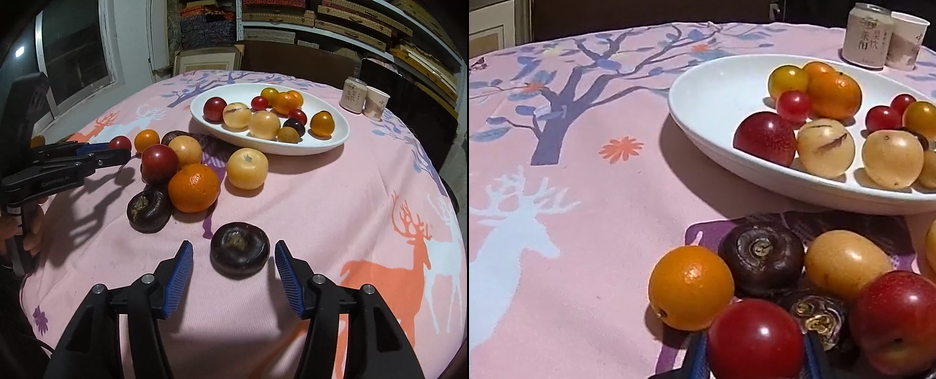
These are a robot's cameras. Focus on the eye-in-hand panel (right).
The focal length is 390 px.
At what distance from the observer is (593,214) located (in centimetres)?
22.8

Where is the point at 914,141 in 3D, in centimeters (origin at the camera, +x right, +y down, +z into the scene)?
(13.5, -3.5, 22.4)

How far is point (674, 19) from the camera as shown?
1255 mm

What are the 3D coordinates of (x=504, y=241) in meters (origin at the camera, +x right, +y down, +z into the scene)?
(-0.116, 0.026, 0.203)

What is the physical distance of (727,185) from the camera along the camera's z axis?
24.7cm

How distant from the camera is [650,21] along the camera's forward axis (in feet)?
4.08

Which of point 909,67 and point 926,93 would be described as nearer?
point 926,93

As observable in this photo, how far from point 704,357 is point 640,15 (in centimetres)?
131.6

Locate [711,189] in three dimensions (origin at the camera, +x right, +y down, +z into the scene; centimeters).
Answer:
(0.5, 0.0, 24.4)

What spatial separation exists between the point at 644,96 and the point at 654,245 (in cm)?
19.6

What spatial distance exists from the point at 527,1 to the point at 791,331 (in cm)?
134.7

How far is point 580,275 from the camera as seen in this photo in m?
0.19

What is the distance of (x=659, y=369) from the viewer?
0.480 feet

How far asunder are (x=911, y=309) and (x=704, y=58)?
0.42 m

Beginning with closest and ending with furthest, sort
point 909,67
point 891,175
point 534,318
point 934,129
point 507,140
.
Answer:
1. point 534,318
2. point 891,175
3. point 934,129
4. point 507,140
5. point 909,67

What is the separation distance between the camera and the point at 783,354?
0.315 feet

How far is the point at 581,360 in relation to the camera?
0.486 feet

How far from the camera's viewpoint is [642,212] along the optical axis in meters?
0.23

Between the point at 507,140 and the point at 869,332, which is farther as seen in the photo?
the point at 507,140

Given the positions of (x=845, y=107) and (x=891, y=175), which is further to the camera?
(x=845, y=107)

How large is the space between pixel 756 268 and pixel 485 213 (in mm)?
174

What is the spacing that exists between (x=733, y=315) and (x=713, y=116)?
221 mm

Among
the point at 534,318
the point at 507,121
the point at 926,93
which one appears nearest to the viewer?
the point at 534,318
